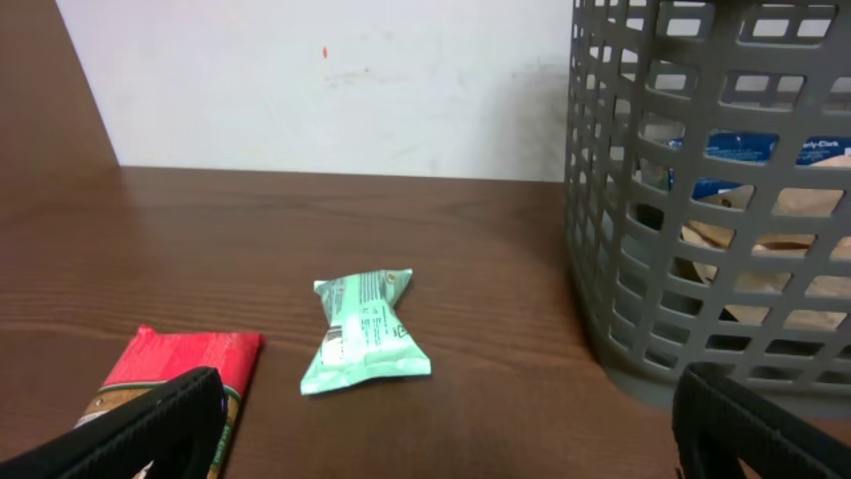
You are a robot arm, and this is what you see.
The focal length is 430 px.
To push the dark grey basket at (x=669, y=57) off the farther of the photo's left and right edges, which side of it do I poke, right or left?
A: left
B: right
B
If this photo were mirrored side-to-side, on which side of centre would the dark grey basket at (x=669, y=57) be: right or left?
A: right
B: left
B
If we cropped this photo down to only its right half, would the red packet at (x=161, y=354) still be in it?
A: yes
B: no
B
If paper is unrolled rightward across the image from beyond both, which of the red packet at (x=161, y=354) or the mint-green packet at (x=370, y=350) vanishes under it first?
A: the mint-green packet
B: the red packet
B
